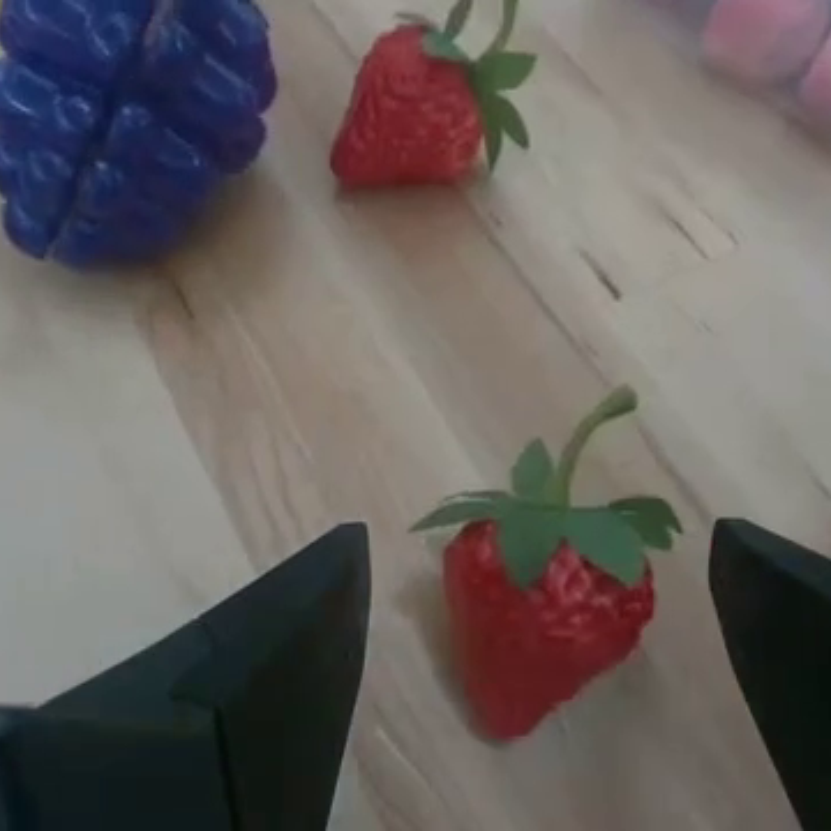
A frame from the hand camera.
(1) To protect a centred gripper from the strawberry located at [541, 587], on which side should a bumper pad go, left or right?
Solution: Right.
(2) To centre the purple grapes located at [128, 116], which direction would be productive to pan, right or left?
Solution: Left.
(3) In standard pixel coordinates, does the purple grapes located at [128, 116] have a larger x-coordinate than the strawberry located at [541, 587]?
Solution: No.
